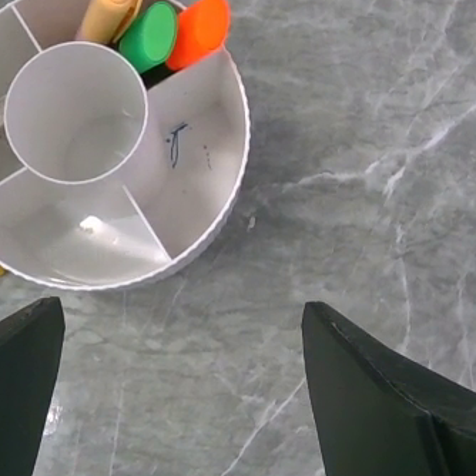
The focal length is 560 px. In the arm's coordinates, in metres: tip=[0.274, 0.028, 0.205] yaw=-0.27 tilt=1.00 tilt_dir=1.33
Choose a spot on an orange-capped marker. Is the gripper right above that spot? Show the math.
Orange-capped marker: pixel (205, 19)
Where the gripper would land: (208, 313)
Offset right in the image ~ 0.004 m
Offset up in the image ~ 0.124 m
Image right, in the arm's axes = (cos(yaw), sin(yaw)) = (cos(-0.27), sin(-0.27)) = (0.964, -0.267)
Image up, in the arm's axes = (-sin(yaw), cos(yaw)) = (0.267, 0.964)
Move = offset right * image right + offset up * image up = 0.004 * (0.964, -0.267) + 0.124 * (0.267, 0.964) = (0.037, 0.118) m
Target = tip + move = (0.274, 0.028) + (0.037, 0.118) = (0.311, 0.146) m
Distance to move = sqrt(0.037**2 + 0.118**2) = 0.124 m
Lined up (within 0.02 m)? 0.124 >= 0.02, so no
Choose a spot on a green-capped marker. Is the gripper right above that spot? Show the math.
Green-capped marker: pixel (148, 43)
Where the gripper would land: (208, 313)
Offset right in the image ~ -0.020 m
Offset up in the image ~ 0.112 m
Image right, in the arm's axes = (cos(yaw), sin(yaw)) = (cos(-0.27), sin(-0.27)) = (0.964, -0.267)
Image up, in the arm's axes = (-sin(yaw), cos(yaw)) = (0.267, 0.964)
Move = offset right * image right + offset up * image up = -0.020 * (0.964, -0.267) + 0.112 * (0.267, 0.964) = (0.011, 0.113) m
Target = tip + move = (0.274, 0.028) + (0.011, 0.113) = (0.285, 0.141) m
Distance to move = sqrt(0.011**2 + 0.113**2) = 0.114 m
Lined up (within 0.02 m)? 0.114 >= 0.02, so no
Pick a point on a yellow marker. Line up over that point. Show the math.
Yellow marker: pixel (113, 7)
Where the gripper would land: (208, 313)
Offset right in the image ~ -0.033 m
Offset up in the image ~ 0.122 m
Image right, in the arm's axes = (cos(yaw), sin(yaw)) = (cos(-0.27), sin(-0.27)) = (0.964, -0.267)
Image up, in the arm's axes = (-sin(yaw), cos(yaw)) = (0.267, 0.964)
Move = offset right * image right + offset up * image up = -0.033 * (0.964, -0.267) + 0.122 * (0.267, 0.964) = (0.001, 0.126) m
Target = tip + move = (0.274, 0.028) + (0.001, 0.126) = (0.275, 0.154) m
Distance to move = sqrt(0.001**2 + 0.126**2) = 0.126 m
Lined up before moving (within 0.02 m)? 0.126 >= 0.02, so no
